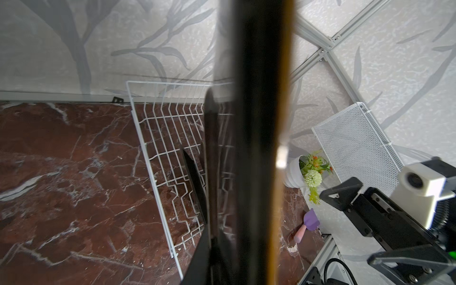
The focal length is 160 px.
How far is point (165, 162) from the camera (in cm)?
48.0
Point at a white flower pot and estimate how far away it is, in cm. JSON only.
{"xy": [293, 181], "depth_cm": 69.0}
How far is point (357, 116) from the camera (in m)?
0.632
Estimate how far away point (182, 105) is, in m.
0.602
